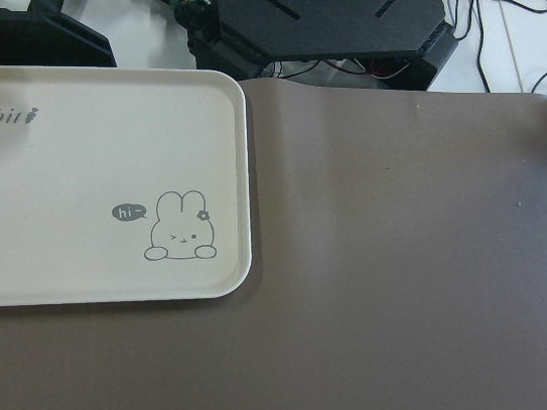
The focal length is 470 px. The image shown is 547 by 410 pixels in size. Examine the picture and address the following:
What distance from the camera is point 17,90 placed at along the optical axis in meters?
0.44

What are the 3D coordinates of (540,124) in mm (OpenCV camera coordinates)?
(281, -85, 488)

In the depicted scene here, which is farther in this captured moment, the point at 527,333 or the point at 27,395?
the point at 527,333

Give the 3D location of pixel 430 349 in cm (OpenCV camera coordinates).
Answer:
(13.3, 12.2, 39.2)

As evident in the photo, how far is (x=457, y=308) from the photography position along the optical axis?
1.335 feet

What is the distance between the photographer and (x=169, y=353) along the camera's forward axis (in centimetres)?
37.0

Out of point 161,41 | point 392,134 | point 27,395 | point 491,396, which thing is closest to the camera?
point 27,395

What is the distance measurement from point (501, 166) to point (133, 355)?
1.262ft

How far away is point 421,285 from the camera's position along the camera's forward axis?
41.2 centimetres

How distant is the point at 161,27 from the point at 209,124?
243mm

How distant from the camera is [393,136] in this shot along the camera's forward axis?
465 mm

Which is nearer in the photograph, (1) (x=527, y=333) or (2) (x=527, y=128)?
(1) (x=527, y=333)

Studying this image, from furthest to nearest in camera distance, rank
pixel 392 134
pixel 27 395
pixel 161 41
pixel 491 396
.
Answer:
pixel 161 41 > pixel 392 134 > pixel 491 396 > pixel 27 395

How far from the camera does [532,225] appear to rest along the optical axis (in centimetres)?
44.4

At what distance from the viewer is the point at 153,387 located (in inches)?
14.17

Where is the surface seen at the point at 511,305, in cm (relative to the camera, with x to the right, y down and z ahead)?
(21.3, 9.0, 41.3)

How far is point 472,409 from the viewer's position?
37.7 centimetres

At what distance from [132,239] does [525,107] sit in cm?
42.1

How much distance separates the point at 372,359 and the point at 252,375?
0.10m

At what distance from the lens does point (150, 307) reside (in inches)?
15.05

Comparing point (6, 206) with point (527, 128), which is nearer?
point (6, 206)

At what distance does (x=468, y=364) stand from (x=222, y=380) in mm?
207

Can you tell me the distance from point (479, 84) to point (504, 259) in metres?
0.31
